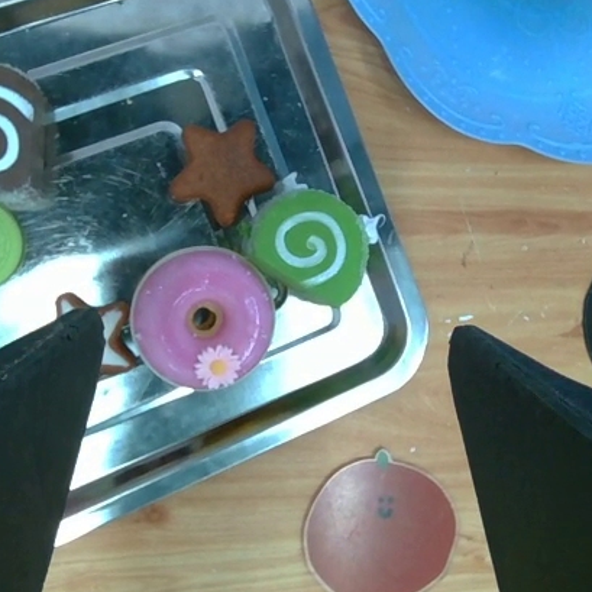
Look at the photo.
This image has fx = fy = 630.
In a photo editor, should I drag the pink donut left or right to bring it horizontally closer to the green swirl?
Right.
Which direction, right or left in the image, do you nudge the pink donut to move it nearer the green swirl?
Right.
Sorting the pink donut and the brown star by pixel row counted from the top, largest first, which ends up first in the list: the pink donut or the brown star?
The pink donut.
